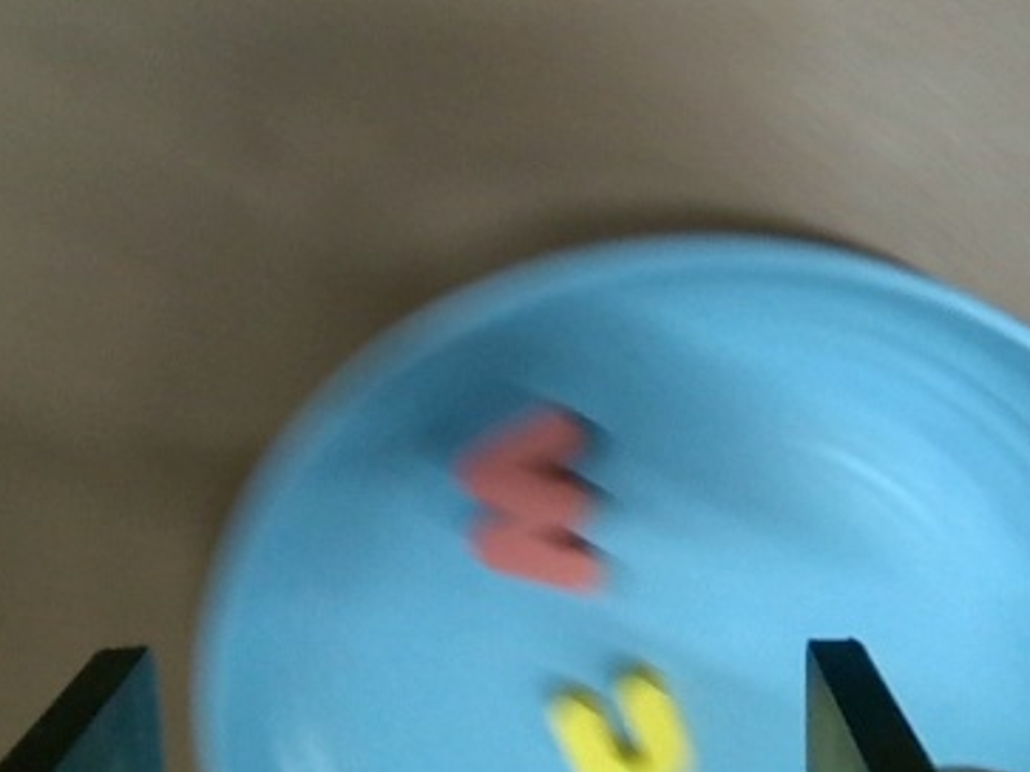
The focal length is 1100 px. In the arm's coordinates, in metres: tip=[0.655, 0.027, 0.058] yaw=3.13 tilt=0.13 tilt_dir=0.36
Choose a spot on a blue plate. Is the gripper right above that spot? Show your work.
Blue plate: at (1005, 512)
Going straight down, the gripper lands at: (528, 524)
Offset right in the image ≈ 0.090 m
Offset up in the image ≈ 0.003 m
Image right, in the arm's axes = (cos(yaw), sin(yaw)) = (cos(3.13), sin(3.13)) = (-1.000, 0.012)
Image up, in the arm's axes = (-sin(yaw), cos(yaw)) = (-0.012, -1.000)
Move = offset right * image right + offset up * image up = 0.090 * (-1.000, 0.012) + 0.003 * (-0.012, -1.000) = (-0.090, -0.002) m
Goal = tip + move = (0.655, 0.027) + (-0.090, -0.002) = (0.565, 0.025) m
Length of the move = sqrt((-0.090)^2 + (-0.002)^2) = 0.090 m
Lined up (within 0.02 m)? 0.090 >= 0.02, so no
